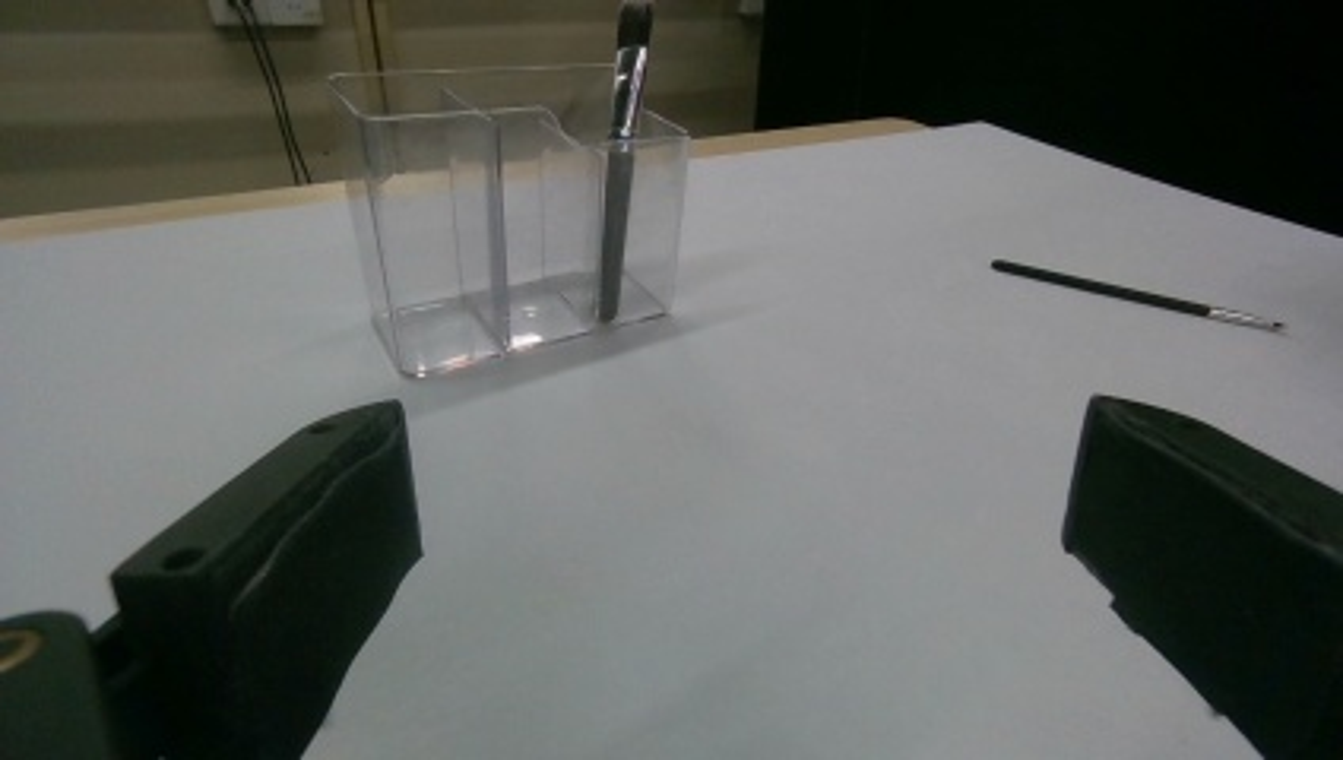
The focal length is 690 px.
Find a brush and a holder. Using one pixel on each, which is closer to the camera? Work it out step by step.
Brush: at (1135, 296), depth ≈ 38.3 cm
Holder: at (508, 223), depth ≈ 25.5 cm
Compare the depths: 25.5 < 38.3
Answer: holder
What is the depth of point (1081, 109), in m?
1.029
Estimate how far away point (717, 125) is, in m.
1.913
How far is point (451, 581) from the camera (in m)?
0.197
